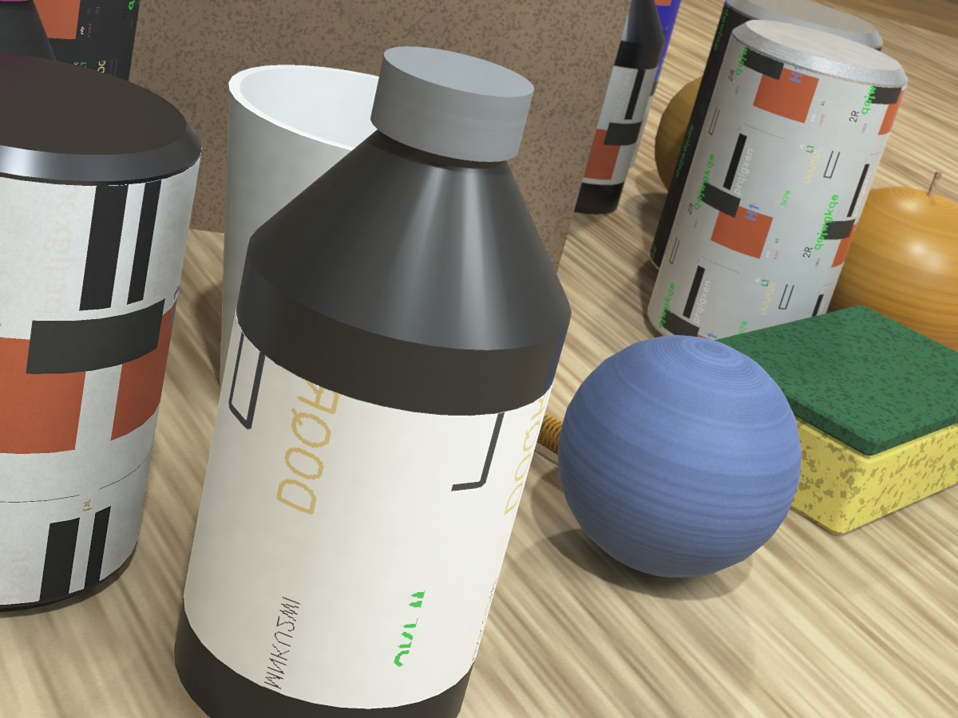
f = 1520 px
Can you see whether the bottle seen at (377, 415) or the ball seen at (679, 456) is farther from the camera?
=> the ball
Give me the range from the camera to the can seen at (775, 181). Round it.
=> 54 cm
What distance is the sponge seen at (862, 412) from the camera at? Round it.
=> 48 cm
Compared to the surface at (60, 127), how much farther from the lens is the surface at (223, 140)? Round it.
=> 25 cm
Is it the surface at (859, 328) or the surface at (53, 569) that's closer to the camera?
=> the surface at (53, 569)
